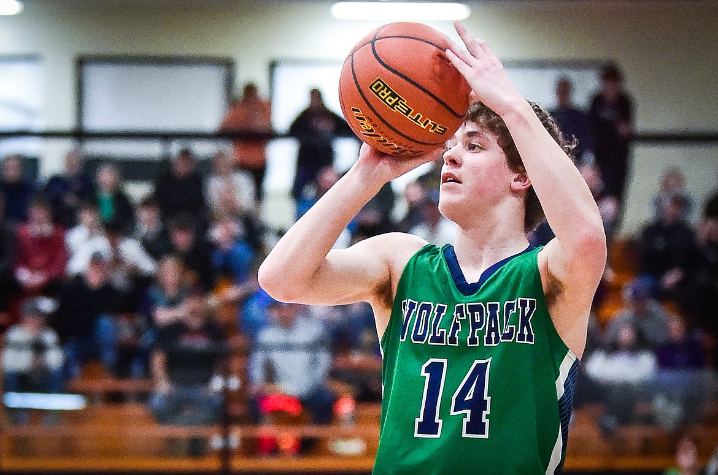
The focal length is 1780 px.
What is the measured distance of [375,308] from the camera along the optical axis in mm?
4937

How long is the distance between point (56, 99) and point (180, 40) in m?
1.70

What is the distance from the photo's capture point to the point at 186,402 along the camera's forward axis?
1200cm

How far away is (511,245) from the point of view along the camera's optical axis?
465cm

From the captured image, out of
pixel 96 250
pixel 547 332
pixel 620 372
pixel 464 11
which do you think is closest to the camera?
pixel 547 332

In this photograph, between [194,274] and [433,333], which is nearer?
[433,333]

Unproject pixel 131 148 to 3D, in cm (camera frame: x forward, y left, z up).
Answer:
(1336, 171, 67)

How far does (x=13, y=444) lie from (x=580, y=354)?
8266 mm

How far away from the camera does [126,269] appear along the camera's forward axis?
549 inches

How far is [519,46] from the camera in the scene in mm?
22156

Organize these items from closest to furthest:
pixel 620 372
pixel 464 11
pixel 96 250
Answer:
pixel 620 372, pixel 96 250, pixel 464 11

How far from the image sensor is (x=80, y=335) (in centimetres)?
1311

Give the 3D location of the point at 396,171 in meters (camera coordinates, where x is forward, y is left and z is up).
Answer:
(4.67, -0.10, 0.17)

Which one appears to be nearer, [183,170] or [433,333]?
[433,333]

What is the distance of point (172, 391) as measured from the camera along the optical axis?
1198cm

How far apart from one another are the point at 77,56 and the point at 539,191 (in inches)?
738

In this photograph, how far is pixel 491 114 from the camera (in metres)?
4.64

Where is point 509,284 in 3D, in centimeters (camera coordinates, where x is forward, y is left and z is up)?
(444, -37, -12)

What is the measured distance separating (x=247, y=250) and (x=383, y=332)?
29.3ft

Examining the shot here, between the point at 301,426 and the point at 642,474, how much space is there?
2.32 meters

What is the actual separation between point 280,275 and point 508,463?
0.76 m

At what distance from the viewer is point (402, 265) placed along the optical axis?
4.79 m

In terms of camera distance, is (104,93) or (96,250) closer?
(96,250)
